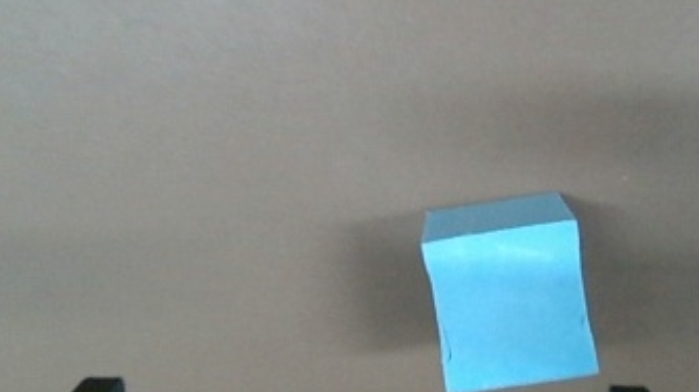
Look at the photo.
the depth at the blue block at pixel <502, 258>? 312 millimeters.
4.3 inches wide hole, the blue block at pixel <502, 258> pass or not Yes.
